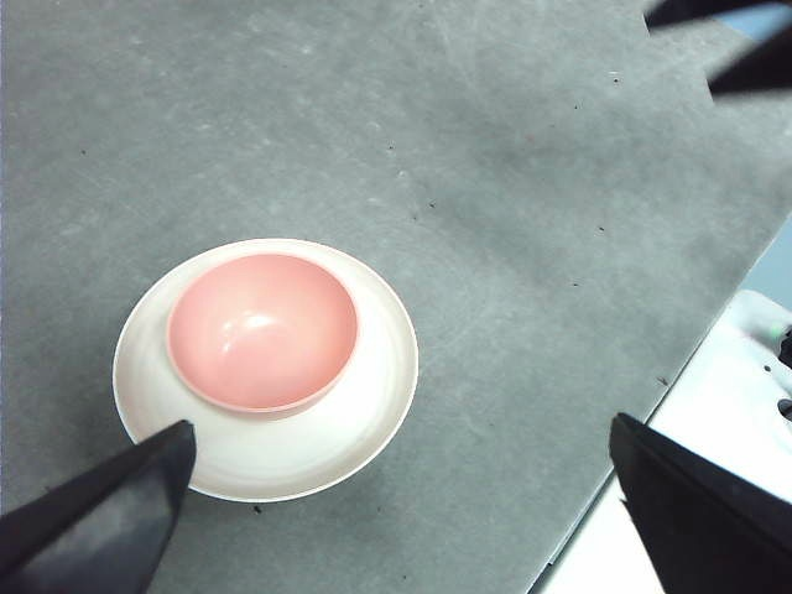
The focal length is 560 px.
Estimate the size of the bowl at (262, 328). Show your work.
Real size ≈ 12.3 cm
Edge pixels: (167, 332), (357, 332)
Size in the image = 357 - 167 = 190 px
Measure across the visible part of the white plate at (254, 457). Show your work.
Real size ≈ 19.8 cm
Edge pixels: (159, 280), (375, 454)
Size in the image = sqrt((375 - 159)^2 + (454 - 280)^2) = 277 px
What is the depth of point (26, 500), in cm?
33.4
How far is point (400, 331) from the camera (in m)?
0.431
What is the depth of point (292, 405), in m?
0.355
